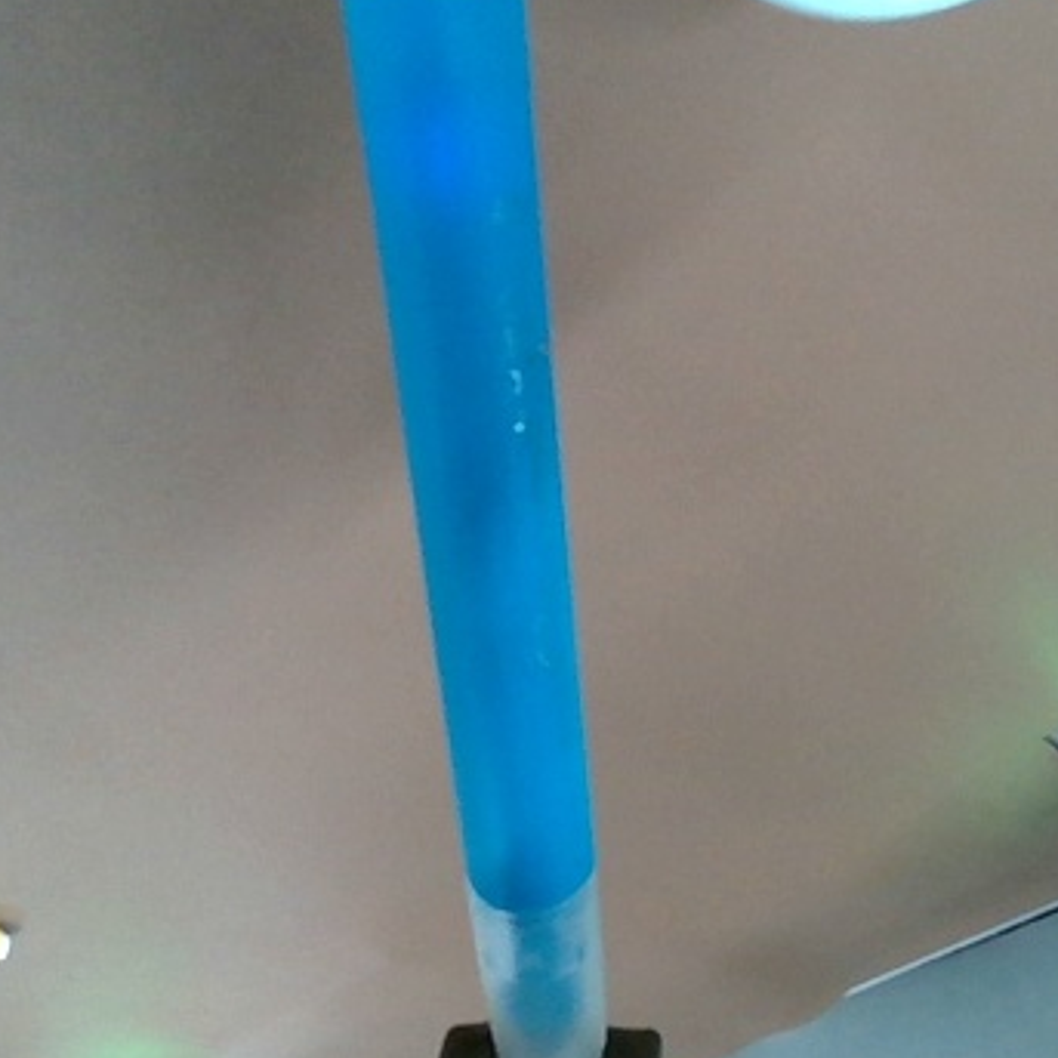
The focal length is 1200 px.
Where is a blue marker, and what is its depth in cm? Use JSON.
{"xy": [433, 1], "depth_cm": 9.0}
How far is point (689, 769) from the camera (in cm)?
55.7
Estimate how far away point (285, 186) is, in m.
0.301
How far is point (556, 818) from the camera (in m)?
0.133
